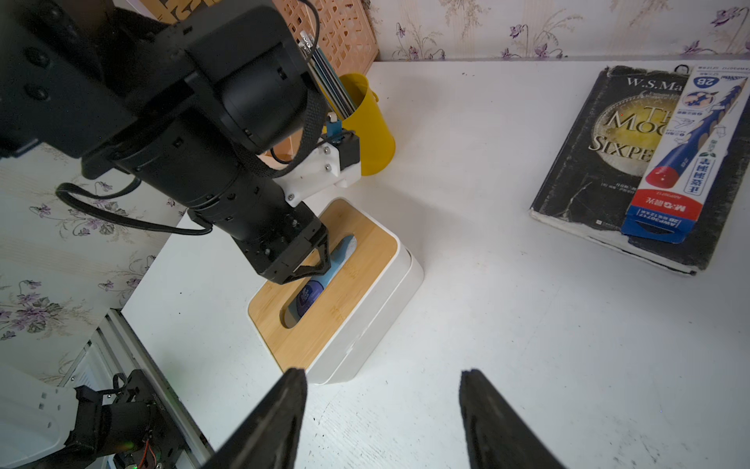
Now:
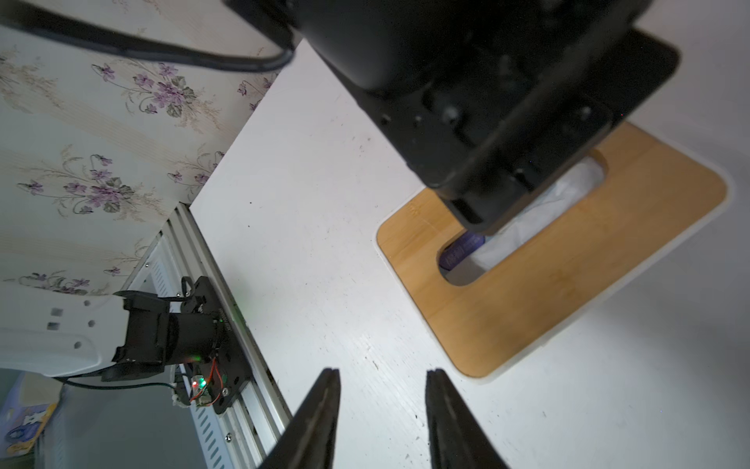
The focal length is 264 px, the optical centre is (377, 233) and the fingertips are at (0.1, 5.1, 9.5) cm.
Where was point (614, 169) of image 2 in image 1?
[359, 243]
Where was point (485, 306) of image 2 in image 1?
[301, 337]
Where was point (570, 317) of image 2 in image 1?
[338, 329]
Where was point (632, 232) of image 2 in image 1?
[364, 275]
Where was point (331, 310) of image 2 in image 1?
[250, 361]
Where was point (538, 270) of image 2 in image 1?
[325, 309]
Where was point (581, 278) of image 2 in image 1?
[342, 307]
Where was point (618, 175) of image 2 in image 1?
[361, 245]
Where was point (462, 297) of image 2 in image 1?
[291, 334]
